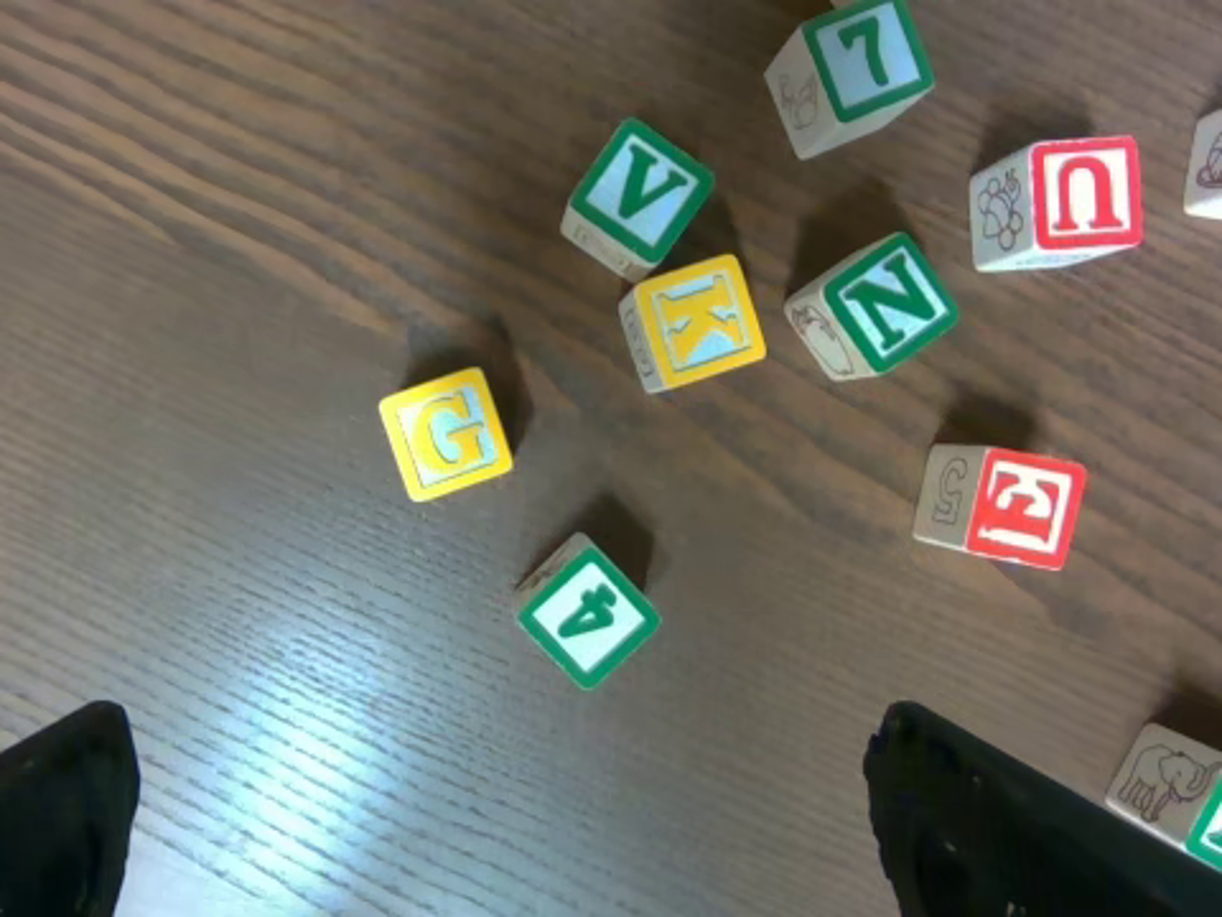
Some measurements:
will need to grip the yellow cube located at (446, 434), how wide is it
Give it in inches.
1.1 inches, roughly.
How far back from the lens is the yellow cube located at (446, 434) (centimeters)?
Close to 22.6 centimeters.
